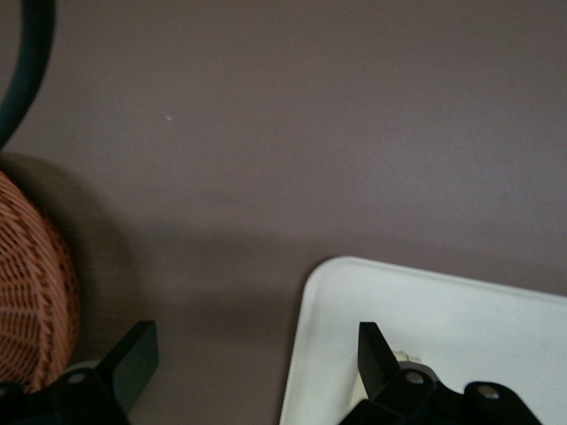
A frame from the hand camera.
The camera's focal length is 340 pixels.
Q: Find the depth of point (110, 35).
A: Around 11.5 in.
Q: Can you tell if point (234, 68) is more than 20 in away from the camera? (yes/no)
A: No.
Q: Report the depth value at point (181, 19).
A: Around 11.2 in.
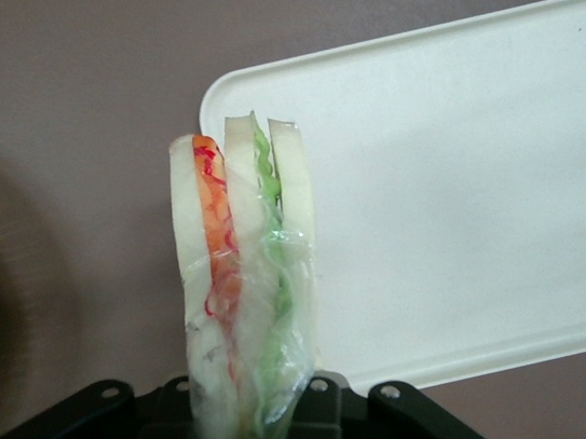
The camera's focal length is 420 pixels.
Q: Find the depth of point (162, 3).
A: Around 11.6 in.
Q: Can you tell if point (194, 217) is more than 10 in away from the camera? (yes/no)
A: No.
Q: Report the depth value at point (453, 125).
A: Around 12.2 in.
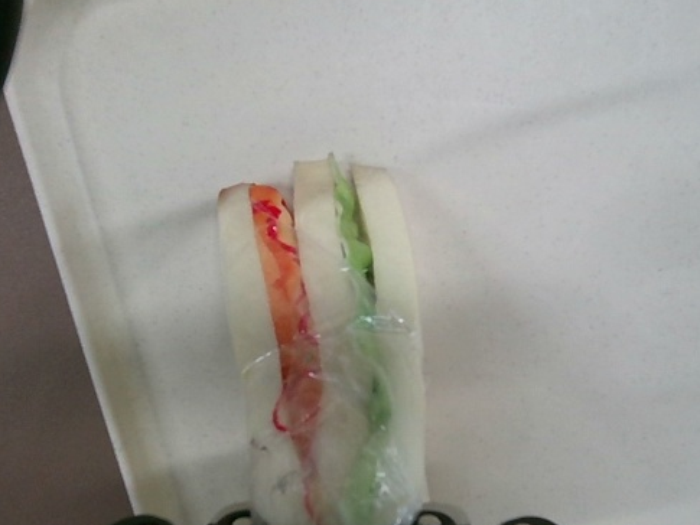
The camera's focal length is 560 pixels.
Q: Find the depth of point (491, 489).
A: Around 7.3 in.
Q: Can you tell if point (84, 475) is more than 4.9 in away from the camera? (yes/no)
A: Yes.
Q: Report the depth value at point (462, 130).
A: Around 6.9 in.
